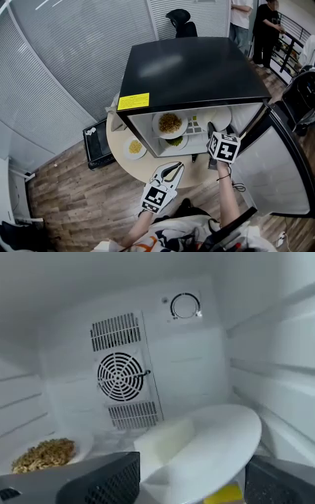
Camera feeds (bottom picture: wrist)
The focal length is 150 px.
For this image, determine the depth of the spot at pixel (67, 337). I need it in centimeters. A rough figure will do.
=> 26 cm
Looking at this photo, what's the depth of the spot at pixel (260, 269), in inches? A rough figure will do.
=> 3 in
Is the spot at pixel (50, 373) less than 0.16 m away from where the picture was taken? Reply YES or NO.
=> NO
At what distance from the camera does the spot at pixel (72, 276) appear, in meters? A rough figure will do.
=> 0.16 m
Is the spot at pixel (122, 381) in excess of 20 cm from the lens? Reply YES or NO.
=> YES
